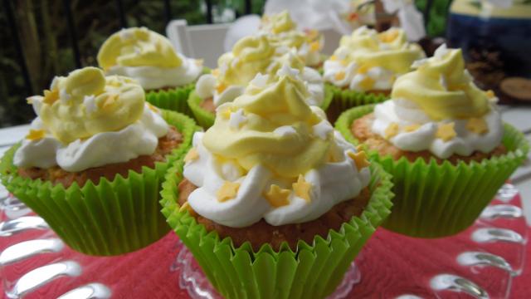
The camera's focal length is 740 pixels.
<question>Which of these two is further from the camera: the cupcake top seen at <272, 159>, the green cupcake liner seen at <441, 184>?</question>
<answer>green cupcake liner</answer>
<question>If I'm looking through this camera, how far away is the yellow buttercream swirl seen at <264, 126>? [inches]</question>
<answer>8.8</answer>
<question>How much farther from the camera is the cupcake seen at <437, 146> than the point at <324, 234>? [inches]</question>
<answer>1.8</answer>
